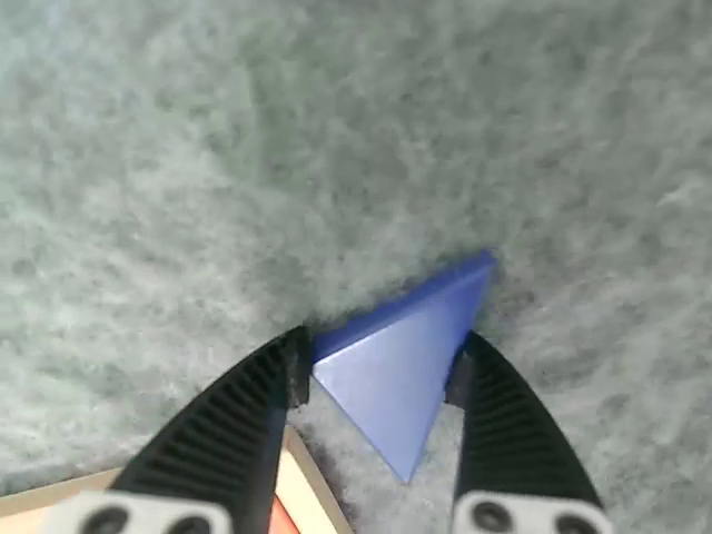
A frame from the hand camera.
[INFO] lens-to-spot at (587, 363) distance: 12.2 centimetres.
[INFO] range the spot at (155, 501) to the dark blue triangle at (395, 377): 5.4 centimetres.
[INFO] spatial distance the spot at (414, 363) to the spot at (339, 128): 5.2 centimetres.
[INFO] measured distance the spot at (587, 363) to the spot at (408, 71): 8.0 centimetres.
